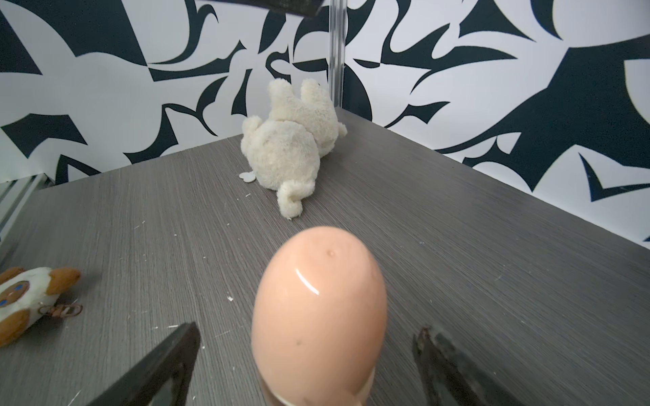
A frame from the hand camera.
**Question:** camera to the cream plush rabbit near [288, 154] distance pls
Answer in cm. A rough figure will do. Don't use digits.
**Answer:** thirty-two centimetres

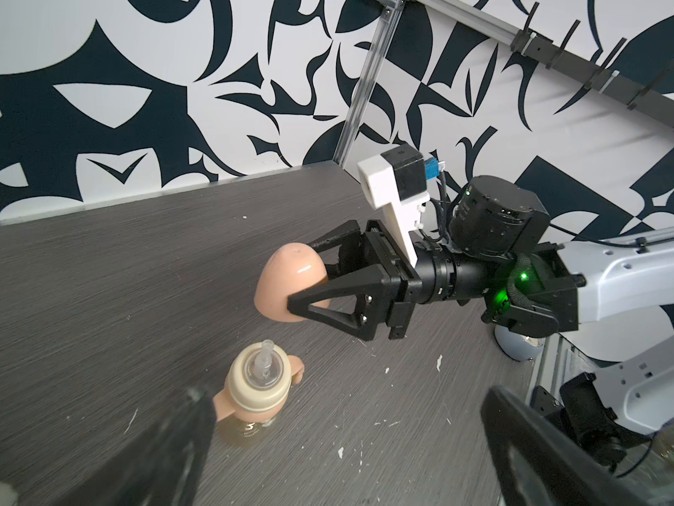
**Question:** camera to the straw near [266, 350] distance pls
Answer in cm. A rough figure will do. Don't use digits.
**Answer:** twenty-seven centimetres

